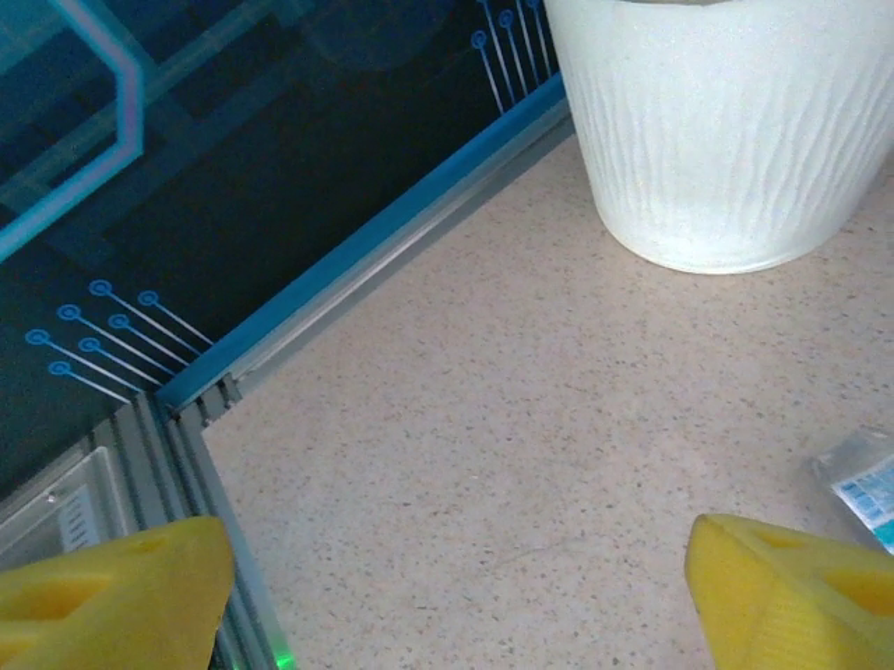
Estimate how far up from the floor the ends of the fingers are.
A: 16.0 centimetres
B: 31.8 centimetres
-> B
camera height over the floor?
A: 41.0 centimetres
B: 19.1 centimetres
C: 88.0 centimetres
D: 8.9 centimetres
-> A
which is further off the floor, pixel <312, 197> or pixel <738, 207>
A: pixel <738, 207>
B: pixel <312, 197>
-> A
